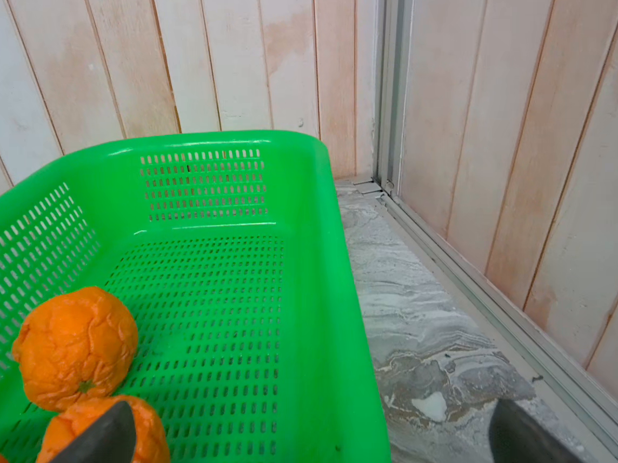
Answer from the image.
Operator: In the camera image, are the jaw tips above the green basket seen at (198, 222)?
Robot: No
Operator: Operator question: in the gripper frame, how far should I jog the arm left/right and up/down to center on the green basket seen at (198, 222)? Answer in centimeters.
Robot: Left 13.0 cm; down 9.4 cm
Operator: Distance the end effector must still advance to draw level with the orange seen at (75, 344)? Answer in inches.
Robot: 3.5 in
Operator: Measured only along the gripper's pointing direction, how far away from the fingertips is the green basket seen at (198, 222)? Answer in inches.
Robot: 11.2 in
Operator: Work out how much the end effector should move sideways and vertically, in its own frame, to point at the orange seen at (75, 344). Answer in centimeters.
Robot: Left 13.8 cm; down 6.6 cm
